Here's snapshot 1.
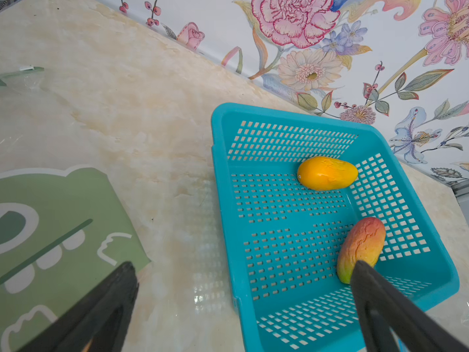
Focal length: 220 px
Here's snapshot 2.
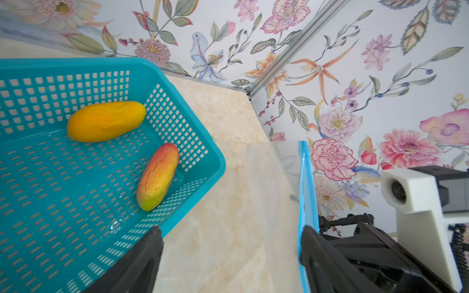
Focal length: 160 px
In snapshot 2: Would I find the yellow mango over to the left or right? Left.
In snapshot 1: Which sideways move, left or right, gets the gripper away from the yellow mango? Left.
